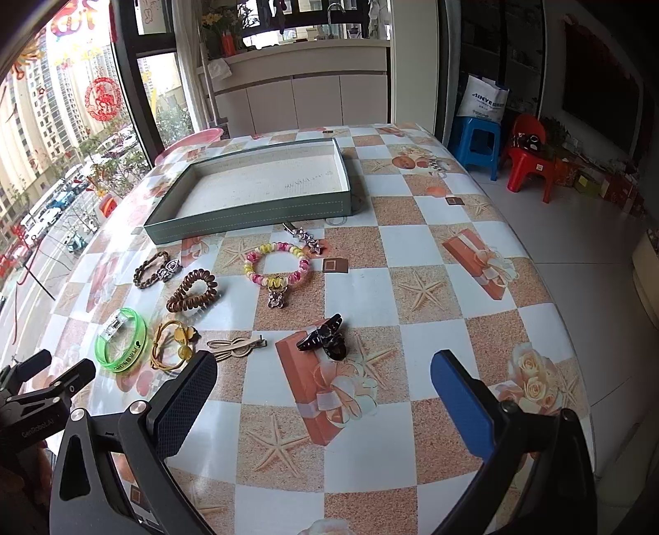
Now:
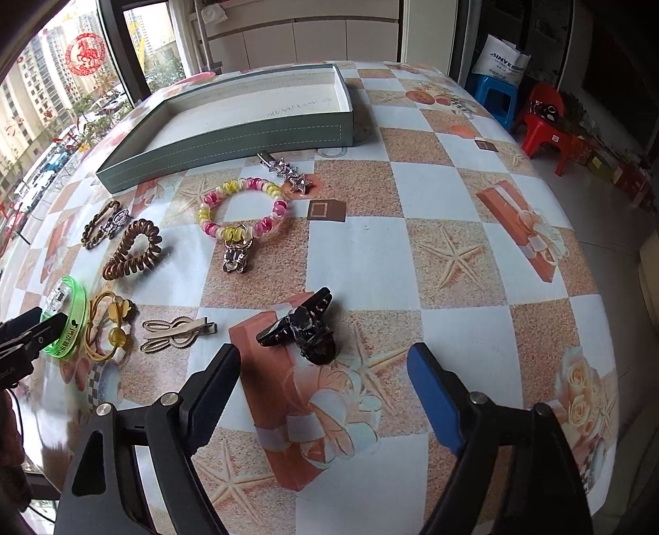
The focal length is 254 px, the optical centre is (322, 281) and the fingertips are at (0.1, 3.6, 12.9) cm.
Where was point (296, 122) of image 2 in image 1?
[308, 199]
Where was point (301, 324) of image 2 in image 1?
[325, 334]
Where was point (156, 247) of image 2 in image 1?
[213, 290]
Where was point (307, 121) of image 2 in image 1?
[317, 198]
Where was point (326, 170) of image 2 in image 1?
[333, 236]
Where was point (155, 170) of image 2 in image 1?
[197, 230]
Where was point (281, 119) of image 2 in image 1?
[297, 198]
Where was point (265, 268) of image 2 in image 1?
[297, 305]
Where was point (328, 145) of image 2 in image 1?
[333, 216]
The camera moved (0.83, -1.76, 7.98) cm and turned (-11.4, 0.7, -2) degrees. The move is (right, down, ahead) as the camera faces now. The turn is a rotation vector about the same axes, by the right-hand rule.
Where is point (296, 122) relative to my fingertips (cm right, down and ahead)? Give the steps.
Match in image 1: (308, 199)
Lens distortion: too large to triangulate
Depth by eye ≈ 17.9 cm
Right of the camera ≈ -2.2 cm
Down from the camera ≈ -13.2 cm
Offset = (right, down, depth) - fingertips = (-2.2, -13.2, 17.9) - (0.1, 3.6, 12.9) = (-2.3, -16.8, 5.0) cm
Would closing now pinch that exact spot? no
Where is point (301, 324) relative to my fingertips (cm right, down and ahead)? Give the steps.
Match in image 1: (325, 334)
Lens distortion: small
With the camera's turn undone = (325, 334) rotated by (11.4, -0.7, 2) degrees = (321, 283)
Shift in y = 283 - 324 = -41 px
Pixels from centre = 283 - 281 = 2 px
Depth = (focal length * move down - pixels from centre * move ahead) / shift = (254 * (-1.76) - 2 * 7.98) / (-41) = (-447.04 - 15.96) / (-41) = -463 / (-41) = 11.3 cm
Right of the camera = (x - centre x) * depth / focal length = (301 - 322) * 11.3 / 254 = -0.9 cm
Down from the camera = (y - centre y) * depth / focal length = (324 - 281) * 11.3 / 254 = 1.9 cm
Offset = (right, down, depth) - fingertips = (-0.9, 1.9, 11.3) - (0.1, 3.6, 12.9) = (-1.0, -1.7, -1.6) cm
Would closing now pinch that exact spot? no
